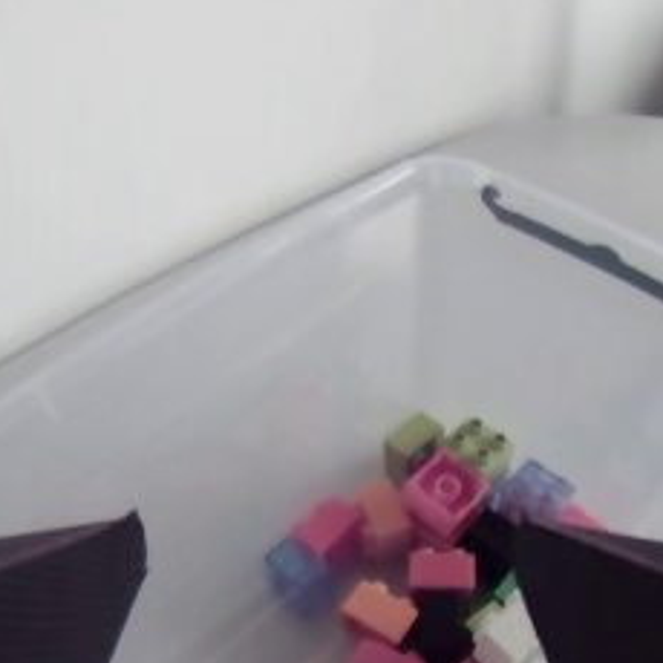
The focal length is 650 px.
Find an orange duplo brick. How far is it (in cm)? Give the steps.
Position in the image: (384, 511)
Edge pixels: (375, 483), (393, 556)
Span in pixels = √((393 − 375)² + (556 − 483)²) = 75 px
Actual span ≈ 3.9 cm
Depth = focal length × actual span ÷ span in pixels = 650 × 3.9 ÷ 75 = 33.8 cm
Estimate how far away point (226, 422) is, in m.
0.265
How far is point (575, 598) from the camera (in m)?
0.082
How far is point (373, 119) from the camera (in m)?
0.626
